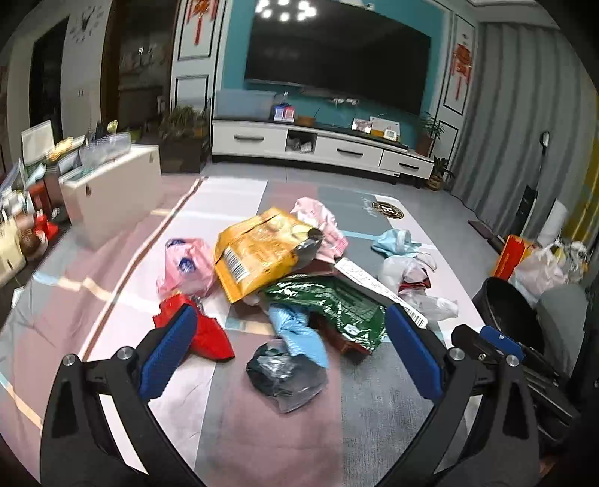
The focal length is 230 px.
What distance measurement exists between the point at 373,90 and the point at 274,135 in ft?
3.288

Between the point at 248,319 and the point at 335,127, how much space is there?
188.6 cm

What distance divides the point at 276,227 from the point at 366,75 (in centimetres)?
205.0

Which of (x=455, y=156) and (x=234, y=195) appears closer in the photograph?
(x=234, y=195)

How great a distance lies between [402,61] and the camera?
1.435 meters

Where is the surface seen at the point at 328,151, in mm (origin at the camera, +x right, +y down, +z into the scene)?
(306, -727, 1758)

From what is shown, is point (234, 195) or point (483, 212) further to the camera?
point (483, 212)

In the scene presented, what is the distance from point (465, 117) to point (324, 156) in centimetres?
182.5

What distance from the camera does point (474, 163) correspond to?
1.792m

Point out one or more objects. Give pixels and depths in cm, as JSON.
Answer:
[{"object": "dark crumpled bag", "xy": [287, 375], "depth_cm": 15.1}, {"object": "white cabinet", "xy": [318, 147], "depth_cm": 173.7}]

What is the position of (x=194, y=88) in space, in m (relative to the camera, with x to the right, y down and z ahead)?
(-0.850, -1.352, 1.580)

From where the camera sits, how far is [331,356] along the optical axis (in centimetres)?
21.3

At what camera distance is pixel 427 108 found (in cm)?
173.5

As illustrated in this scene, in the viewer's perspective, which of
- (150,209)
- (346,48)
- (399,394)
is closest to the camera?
(399,394)

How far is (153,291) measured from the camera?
0.243 m

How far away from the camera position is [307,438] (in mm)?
143

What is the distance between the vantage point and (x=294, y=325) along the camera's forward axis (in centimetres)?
19.7

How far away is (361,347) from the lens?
0.178 meters
